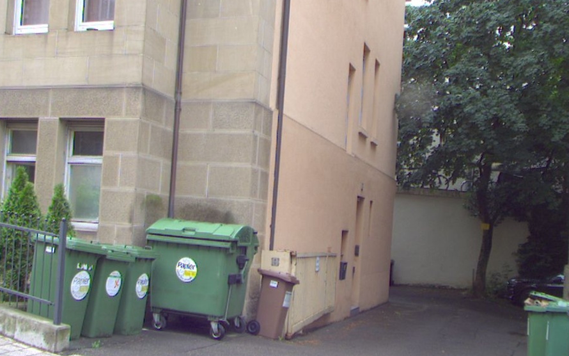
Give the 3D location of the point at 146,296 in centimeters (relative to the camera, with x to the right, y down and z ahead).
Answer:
(-175, 144, 784)

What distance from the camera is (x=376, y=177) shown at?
1740 cm

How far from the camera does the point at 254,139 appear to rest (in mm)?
9035

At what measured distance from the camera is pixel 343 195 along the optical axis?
13961 mm

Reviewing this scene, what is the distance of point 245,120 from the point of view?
903 cm

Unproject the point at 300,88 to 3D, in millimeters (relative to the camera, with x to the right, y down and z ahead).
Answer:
(279, -1490, 11101)

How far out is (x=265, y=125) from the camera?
9395 mm

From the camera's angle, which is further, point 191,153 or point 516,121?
point 516,121

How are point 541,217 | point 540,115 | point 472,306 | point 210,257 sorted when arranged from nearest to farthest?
point 210,257 < point 540,115 < point 472,306 < point 541,217

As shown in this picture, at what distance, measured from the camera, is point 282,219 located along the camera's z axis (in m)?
10.2

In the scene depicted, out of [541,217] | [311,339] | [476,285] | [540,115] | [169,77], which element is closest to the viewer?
[169,77]

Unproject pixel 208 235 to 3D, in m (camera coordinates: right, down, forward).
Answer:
(-0.97, 0.70, 7.96)

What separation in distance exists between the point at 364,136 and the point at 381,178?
7.87 feet

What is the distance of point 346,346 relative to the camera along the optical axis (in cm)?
977

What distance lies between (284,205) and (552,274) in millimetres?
18996

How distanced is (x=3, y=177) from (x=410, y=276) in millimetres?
20796

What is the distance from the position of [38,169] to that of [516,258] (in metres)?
21.7

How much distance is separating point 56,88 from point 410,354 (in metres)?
6.46

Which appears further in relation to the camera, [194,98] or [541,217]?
[541,217]

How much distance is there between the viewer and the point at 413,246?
89.8 feet

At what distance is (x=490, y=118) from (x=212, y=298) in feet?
40.9

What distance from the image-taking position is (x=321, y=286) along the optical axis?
38.5 feet

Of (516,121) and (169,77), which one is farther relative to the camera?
(516,121)
